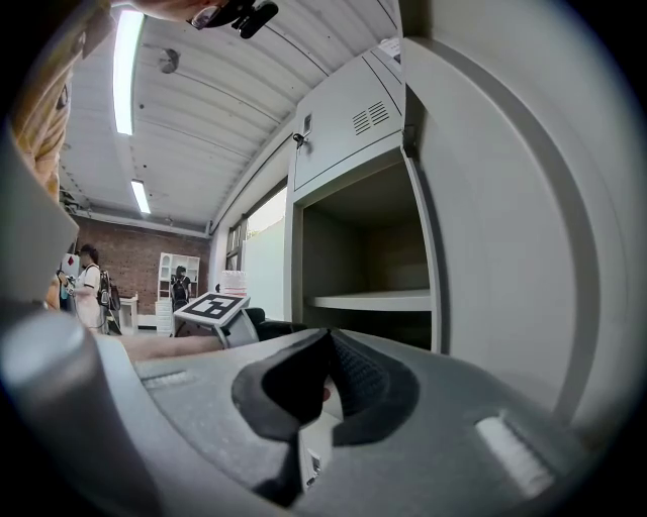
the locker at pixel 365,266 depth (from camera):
24.0 inches
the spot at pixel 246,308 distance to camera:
5.7 inches
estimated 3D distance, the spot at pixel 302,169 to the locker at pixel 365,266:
17.0 inches
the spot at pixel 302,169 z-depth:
13.1 inches
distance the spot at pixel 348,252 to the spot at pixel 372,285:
7.8 inches
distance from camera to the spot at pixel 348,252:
20.5 inches
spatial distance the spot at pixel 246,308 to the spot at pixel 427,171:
10.2 inches
